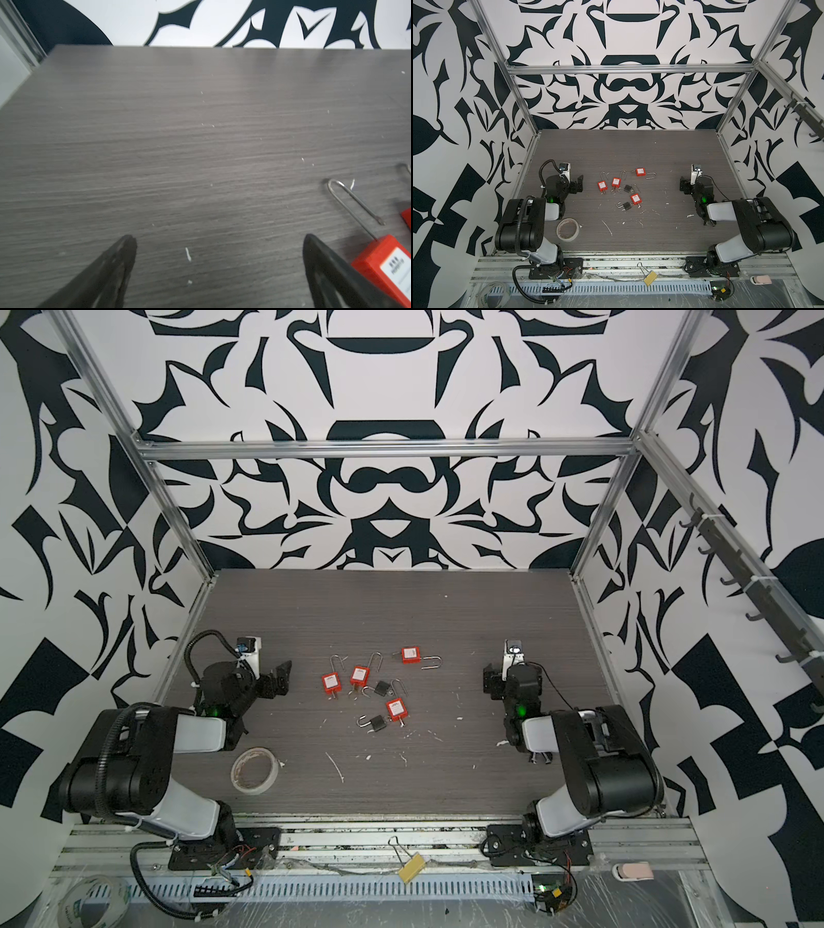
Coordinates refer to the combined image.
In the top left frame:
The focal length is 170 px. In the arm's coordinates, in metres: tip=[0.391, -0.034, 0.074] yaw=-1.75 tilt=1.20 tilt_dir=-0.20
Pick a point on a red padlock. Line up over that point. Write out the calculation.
Red padlock: at (401, 272)
Going straight down, the gripper lands at: (211, 268)
Offset right in the image ≈ 0.141 m
Offset up in the image ≈ -0.006 m
Image right, in the arm's axes = (cos(yaw), sin(yaw)) = (cos(-1.75), sin(-1.75)) = (-0.178, -0.984)
Image up, in the arm's axes = (-sin(yaw), cos(yaw)) = (0.984, -0.178)
Move = offset right × image right + offset up × image up = 0.141 × (-0.178, -0.984) + (-0.006) × (0.984, -0.178) = (-0.031, -0.138) m
Goal = tip + move = (0.391, -0.034) + (-0.031, -0.138) = (0.360, -0.172) m
Distance to move = √((-0.031)² + (-0.138)²) = 0.141 m
Lined up before moving (within 0.02 m)? 0.141 ≥ 0.02, so no
